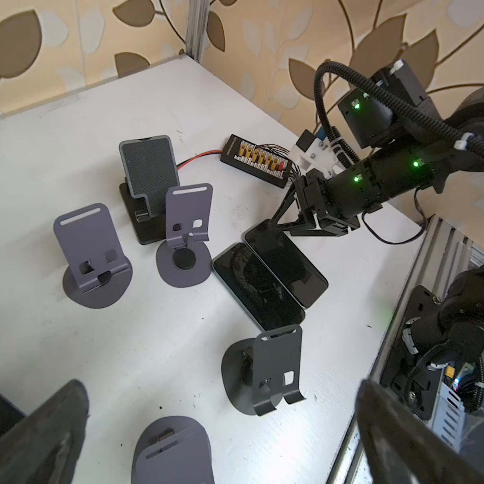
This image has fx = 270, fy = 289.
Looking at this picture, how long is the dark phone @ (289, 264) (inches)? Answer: 5.8 inches end to end.
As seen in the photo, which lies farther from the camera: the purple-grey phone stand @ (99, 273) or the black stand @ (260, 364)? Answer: The purple-grey phone stand is farther.
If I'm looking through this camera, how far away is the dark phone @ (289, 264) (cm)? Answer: About 44.2 centimeters from the camera.
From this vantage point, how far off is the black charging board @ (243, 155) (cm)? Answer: I'd say 53.6 centimeters.
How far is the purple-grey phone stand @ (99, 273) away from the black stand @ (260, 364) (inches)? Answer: Straight line: 8.1 inches.
